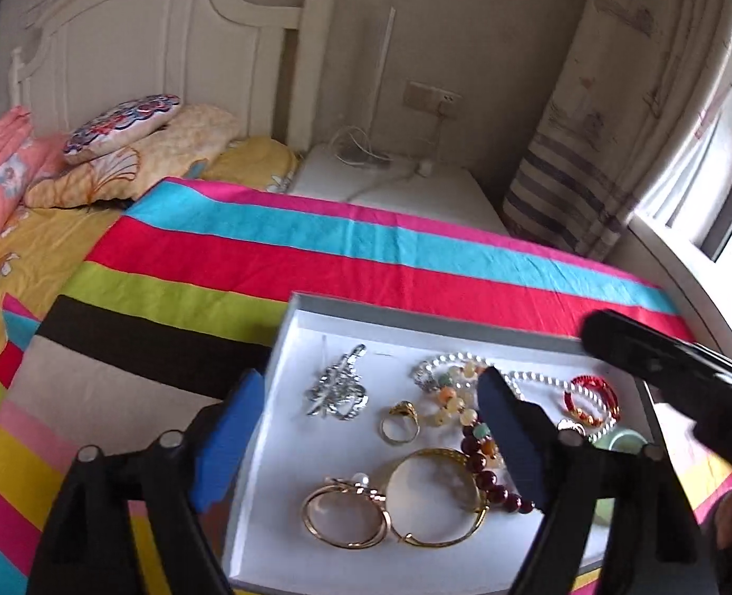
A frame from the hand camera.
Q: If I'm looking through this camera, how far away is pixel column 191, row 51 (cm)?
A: roughly 66.8 centimetres
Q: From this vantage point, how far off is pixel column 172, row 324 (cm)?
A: roughly 20.2 centimetres
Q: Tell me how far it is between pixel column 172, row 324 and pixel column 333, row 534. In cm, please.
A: roughly 17.2 centimetres
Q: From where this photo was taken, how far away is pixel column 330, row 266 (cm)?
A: roughly 27.9 centimetres
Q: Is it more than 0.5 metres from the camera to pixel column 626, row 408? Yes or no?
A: no
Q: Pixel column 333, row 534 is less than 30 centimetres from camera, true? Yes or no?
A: yes
